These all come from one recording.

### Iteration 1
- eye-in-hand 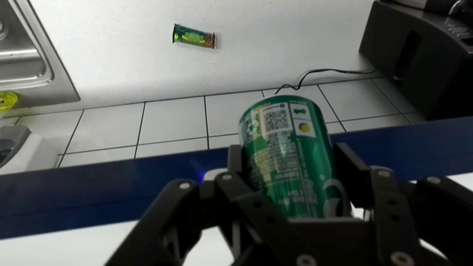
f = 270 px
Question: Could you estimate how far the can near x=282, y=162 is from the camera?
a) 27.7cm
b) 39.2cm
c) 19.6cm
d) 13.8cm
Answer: d)

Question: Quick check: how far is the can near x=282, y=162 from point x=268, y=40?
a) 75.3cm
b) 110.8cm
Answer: a)


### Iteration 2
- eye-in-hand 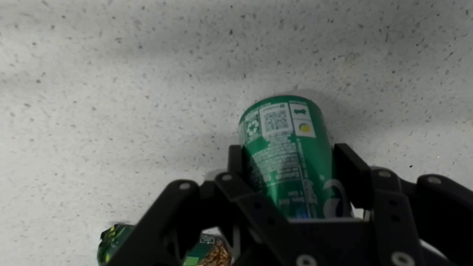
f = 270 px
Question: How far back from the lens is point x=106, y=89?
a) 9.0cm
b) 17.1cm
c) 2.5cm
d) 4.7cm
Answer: b)


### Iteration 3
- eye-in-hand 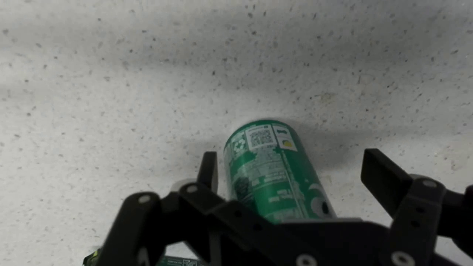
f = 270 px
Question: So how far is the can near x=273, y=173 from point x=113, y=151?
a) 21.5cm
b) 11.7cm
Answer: b)


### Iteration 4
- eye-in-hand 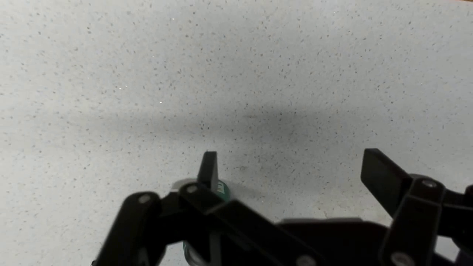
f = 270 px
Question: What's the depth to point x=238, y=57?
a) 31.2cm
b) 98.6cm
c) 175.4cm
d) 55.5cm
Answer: a)

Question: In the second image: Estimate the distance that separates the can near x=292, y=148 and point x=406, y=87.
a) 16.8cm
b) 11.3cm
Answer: b)

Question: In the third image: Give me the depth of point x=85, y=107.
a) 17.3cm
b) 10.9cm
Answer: a)

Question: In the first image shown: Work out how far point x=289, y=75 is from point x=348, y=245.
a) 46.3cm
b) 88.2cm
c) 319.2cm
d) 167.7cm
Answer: b)

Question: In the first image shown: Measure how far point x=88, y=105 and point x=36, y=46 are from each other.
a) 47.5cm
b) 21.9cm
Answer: b)

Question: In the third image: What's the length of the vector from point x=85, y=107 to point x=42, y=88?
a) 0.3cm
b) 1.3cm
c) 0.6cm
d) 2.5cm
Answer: d)

